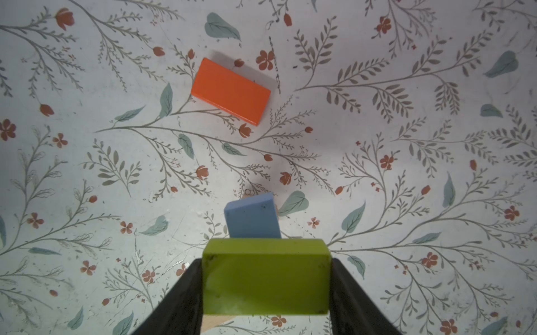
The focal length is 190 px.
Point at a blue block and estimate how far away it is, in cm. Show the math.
Pixel: (250, 214)
Edge pixels: (227, 225), (277, 214)
Apparent size = √((277 - 227)² + (225 - 214)²) = 51 px
Physical size ≈ 2.8 cm
Distance = focal length × physical size / apparent size = 190 × 2.8 / 51 = 10.4 cm
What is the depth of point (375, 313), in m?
0.06
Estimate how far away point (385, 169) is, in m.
0.18
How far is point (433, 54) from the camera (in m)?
0.17
